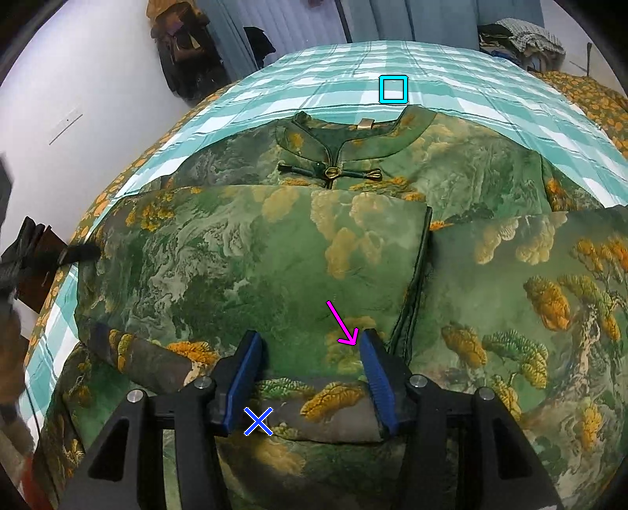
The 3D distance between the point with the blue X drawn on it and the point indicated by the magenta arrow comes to 5.3 centimetres.
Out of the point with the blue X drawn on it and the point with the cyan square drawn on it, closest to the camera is the point with the blue X drawn on it.
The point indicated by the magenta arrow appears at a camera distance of 10.1 centimetres.
